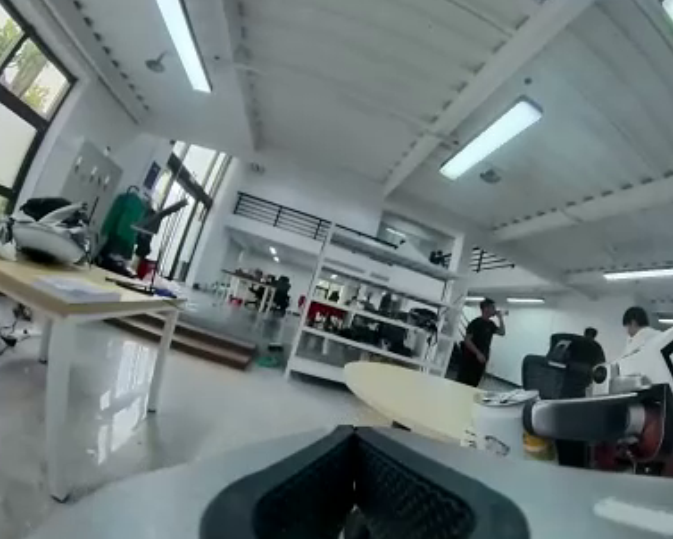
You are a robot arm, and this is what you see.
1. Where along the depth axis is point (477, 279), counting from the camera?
210.9 inches.
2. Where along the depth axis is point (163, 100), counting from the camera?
115.9 inches.
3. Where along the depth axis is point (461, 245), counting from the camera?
151.9 inches.
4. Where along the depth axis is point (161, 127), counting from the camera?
131.2 inches.
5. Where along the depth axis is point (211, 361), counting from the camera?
102.8 inches.
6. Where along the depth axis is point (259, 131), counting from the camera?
128.7 inches.
